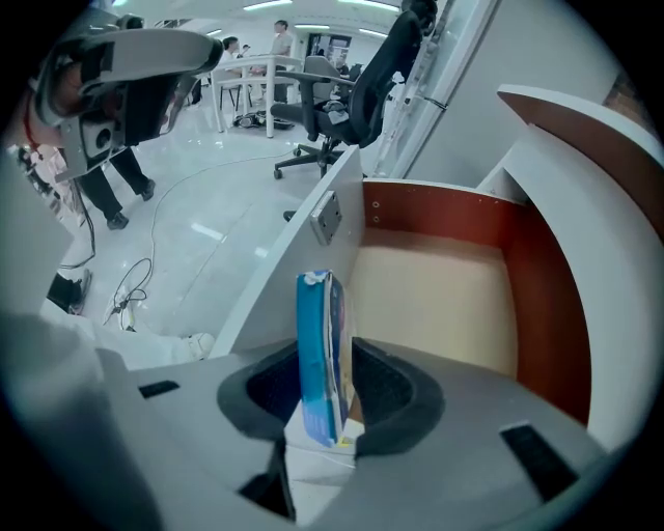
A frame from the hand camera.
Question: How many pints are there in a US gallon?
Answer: 8 pints

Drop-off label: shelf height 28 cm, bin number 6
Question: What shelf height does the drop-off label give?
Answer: The label gives a shelf height of 28 cm.

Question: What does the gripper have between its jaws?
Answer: A thin blue box

Question: How far away from the viewer does the spot at (310, 313) sit? No need to be exact. Reply in plain English.
Answer: I'd say 90 mm.

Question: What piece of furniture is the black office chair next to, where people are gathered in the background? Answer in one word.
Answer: Table

Question: How far is the thin blue box at (316, 353) from me, looking through this camera? No need to be exact. Reply in plain English.
Answer: Somewhere near 83 mm.

Question: need distance the thin blue box at (316, 353) to the spot at (310, 313)
No need to be exact. Reply in plain English.
Answer: They're about 23 mm apart.

Question: How much distance separates the camera from the spot at (476, 238)? No need to be exact. Reply in plain English.
Answer: 214 mm.

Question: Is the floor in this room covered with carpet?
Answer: No, it's shiny and smooth.

